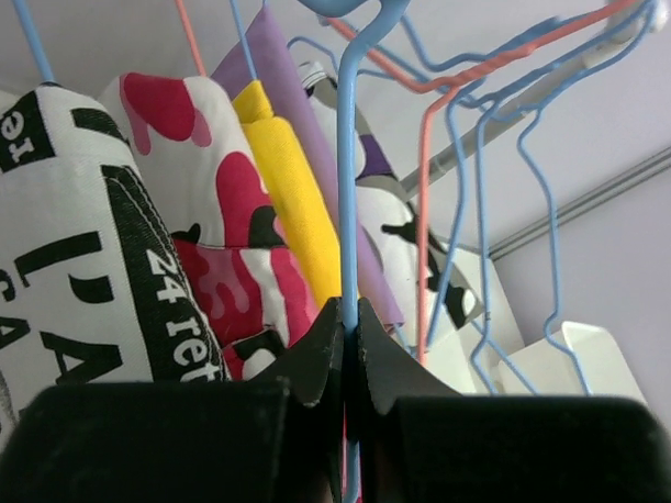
Q: How much extra distance from the camera does the spot at 300,258 have compared with the spot at 382,337 in centimetres? A rough figure will do. Leave out the unit.
A: 16
Q: What's the straight distance from the spot at 519,321 over to the spot at 621,104 in centimetres? A rough figure will do. Leave out the unit.
A: 54
Q: What's the z-distance of the spot at 621,104 from the camera in centimetres? A rough figure will do. Leave out the unit.
A: 71
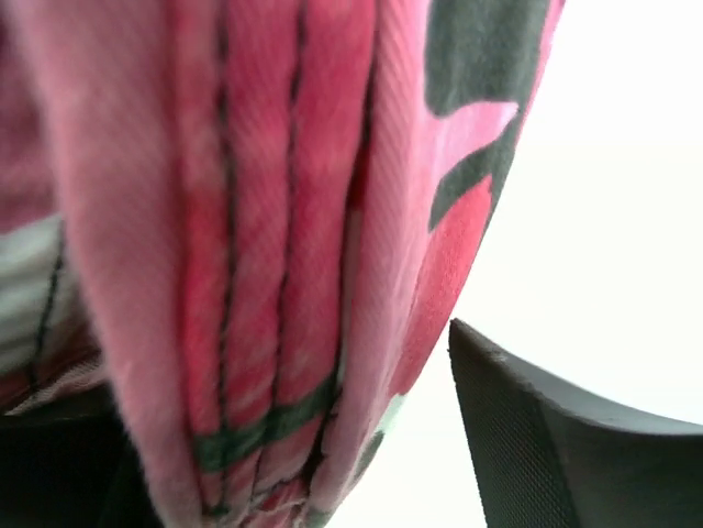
Q: How much extra distance from the camera does the spot at 469,375 have compared with the spot at 136,507 in centimetres? A rough figure will do. Leave out the unit.
A: 4
Q: What's the straight distance from the spot at 450,446 over to the spot at 559,446 in centimetres? A rough figure will do. Leave out the unit.
A: 37
Q: What's the z-distance of the spot at 670,65 from the camera in centimetres? A rough figure will do. Leave out the unit.
A: 44
